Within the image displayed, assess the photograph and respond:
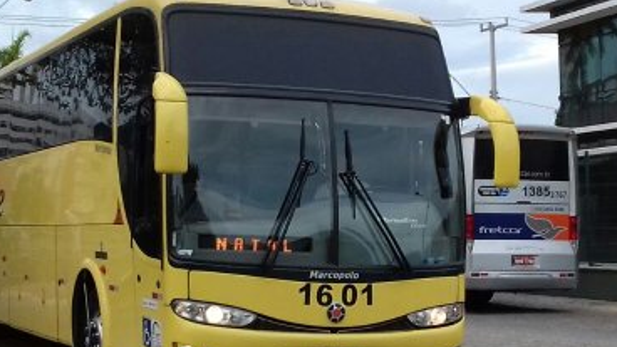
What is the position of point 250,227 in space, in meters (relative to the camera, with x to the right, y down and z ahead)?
(-0.42, 0.39, 7.96)

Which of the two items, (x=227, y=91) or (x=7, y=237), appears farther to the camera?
(x=7, y=237)

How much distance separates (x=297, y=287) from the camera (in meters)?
7.91

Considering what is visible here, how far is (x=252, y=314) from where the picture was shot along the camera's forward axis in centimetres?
782

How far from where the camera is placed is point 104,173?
9.30 meters

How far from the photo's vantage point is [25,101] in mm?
12138

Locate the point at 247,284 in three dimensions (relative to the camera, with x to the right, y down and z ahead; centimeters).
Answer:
(-44, 79, 783)

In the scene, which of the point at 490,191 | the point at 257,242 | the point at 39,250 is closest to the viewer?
the point at 257,242

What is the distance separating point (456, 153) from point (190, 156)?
2.16 m

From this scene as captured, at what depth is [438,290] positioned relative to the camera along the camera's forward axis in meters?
8.42

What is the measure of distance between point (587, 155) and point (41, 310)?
13.6m

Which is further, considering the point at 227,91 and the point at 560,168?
the point at 560,168

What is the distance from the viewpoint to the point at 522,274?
1856cm

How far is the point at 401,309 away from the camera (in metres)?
8.21

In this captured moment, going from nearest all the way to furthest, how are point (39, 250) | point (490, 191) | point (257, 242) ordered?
point (257, 242), point (39, 250), point (490, 191)

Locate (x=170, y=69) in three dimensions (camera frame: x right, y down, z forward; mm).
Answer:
(-1020, -765, 8164)

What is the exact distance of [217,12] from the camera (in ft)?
28.0

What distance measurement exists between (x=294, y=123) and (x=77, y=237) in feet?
9.44

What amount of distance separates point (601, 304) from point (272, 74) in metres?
14.5

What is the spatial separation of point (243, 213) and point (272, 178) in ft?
1.11

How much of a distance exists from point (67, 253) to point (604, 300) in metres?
14.1

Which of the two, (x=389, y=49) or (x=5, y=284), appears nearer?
(x=389, y=49)

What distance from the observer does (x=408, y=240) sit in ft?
27.3
